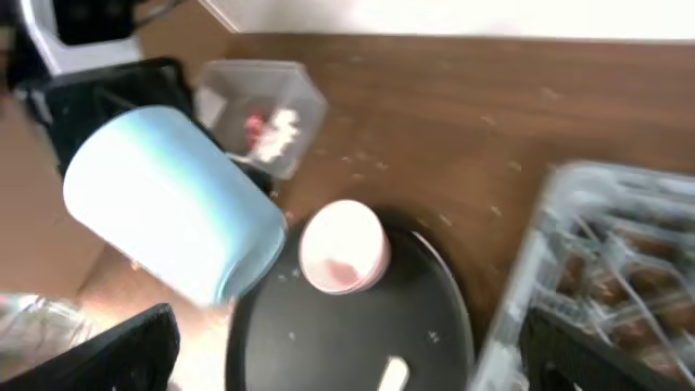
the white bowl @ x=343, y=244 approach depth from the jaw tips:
34.9 centimeters
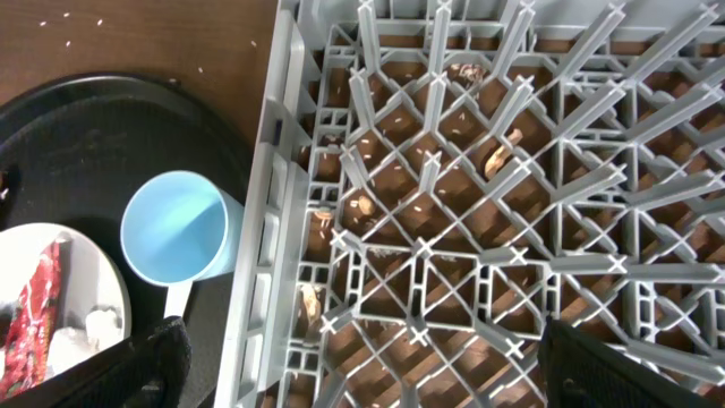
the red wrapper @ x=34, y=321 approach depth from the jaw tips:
17.0 centimeters
